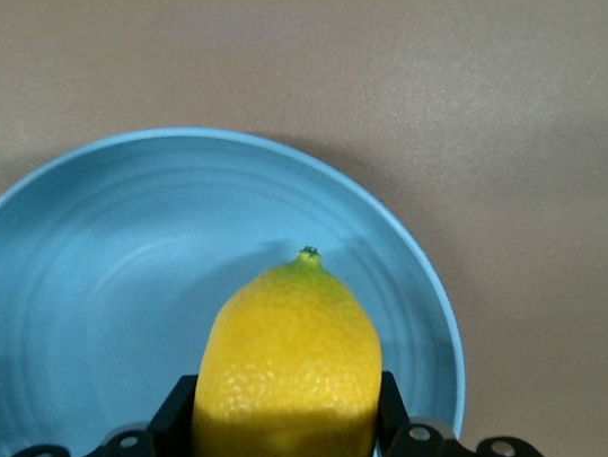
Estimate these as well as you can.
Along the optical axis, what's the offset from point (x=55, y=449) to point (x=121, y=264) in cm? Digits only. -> 6.7
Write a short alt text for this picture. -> A yellow lemon between two black gripper fingers, with a round blue plate behind it on a beige surface.
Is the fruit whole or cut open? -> Whole
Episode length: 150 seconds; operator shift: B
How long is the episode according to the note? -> The episode is 150 seconds long.
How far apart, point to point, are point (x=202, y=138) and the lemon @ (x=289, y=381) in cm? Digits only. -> 8.5
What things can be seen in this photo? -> A yellow lemon, a blue plate, black gripper fingers and a beige surface are in view.
